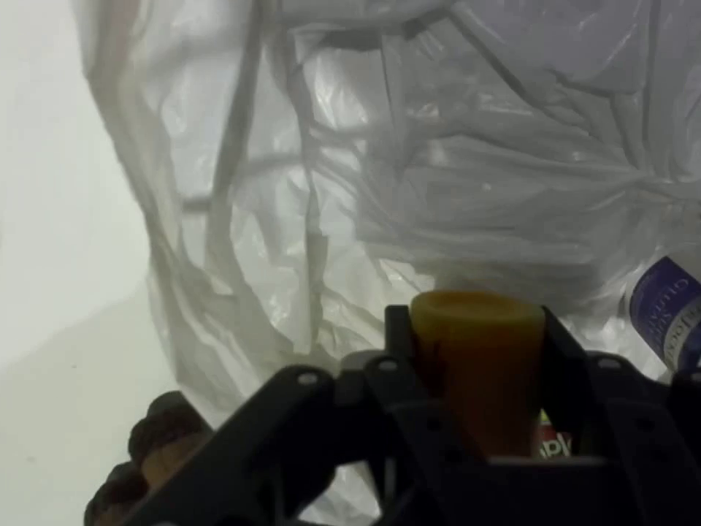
- closest to lens, point <640, 384> or the blue label near <689, 313>: point <640, 384>
- closest to lens, point <368, 231> or point <257, 106>: point <257, 106>
- point <247, 330> depth (from camera): 7 inches
- point <377, 141> depth from viewpoint: 8 inches
- estimated depth of point <282, 305>: 8 inches
